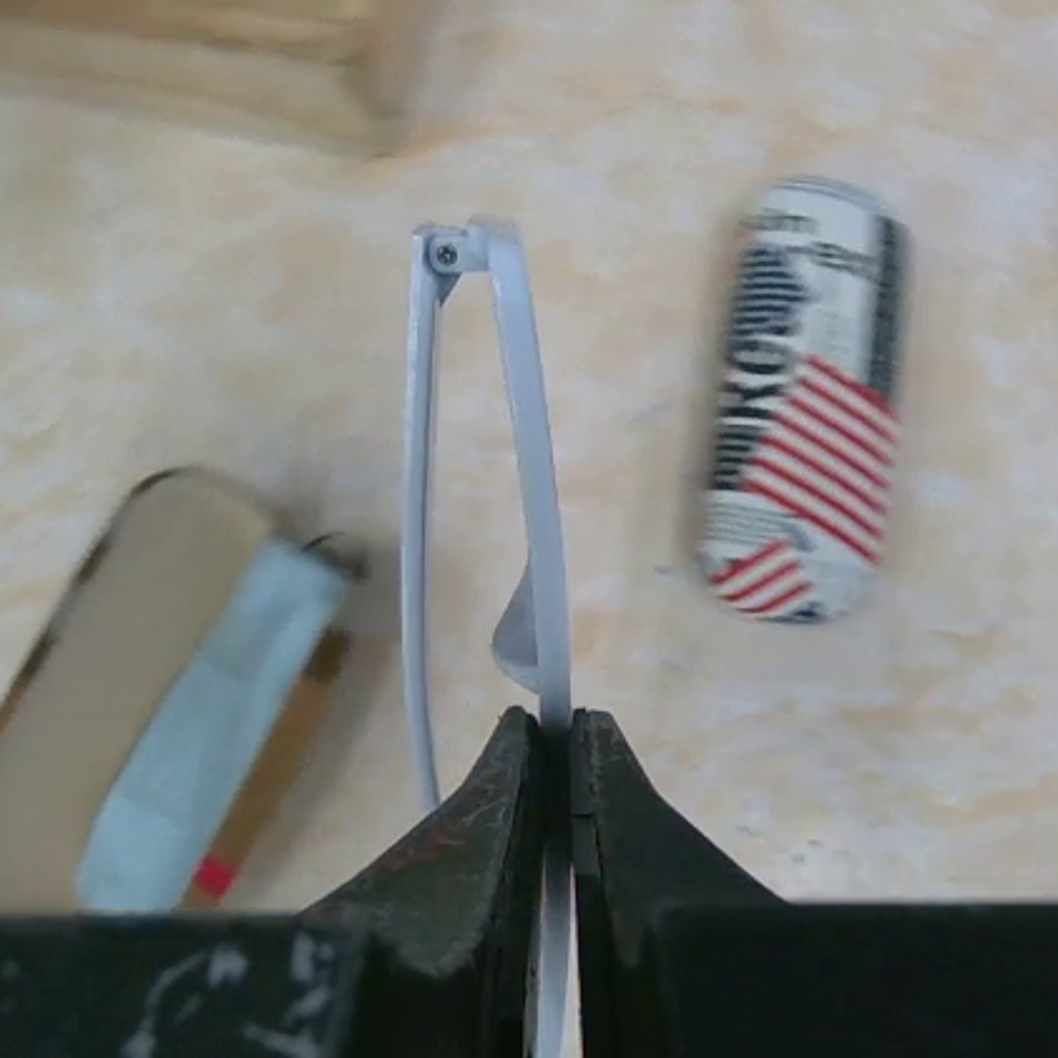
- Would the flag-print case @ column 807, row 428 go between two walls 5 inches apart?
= yes
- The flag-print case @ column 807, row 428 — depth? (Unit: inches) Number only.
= 12.7
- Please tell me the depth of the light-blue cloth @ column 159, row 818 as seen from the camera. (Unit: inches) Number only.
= 12.5
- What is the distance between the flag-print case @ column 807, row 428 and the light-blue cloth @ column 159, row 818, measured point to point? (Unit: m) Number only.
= 0.246
